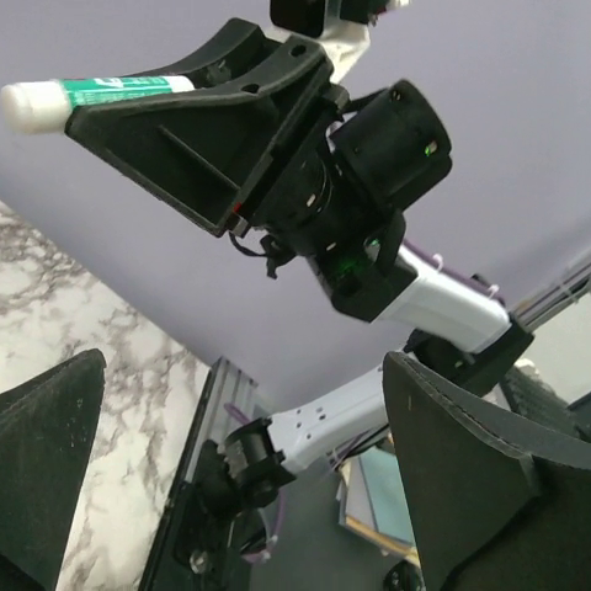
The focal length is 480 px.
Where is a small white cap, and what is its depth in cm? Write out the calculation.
Location: (37, 107)
Opposite edges: (4, 110), (70, 105)
Apparent size = sqrt((70 - 4)**2 + (110 - 105)**2) = 66 px
Real size ~ 2.2 cm
Distance from the camera = focal length * real size / apparent size = 480 * 2.2 / 66 = 16.0 cm
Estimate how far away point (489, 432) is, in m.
0.085
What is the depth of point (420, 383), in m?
0.114
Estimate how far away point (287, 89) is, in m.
0.221
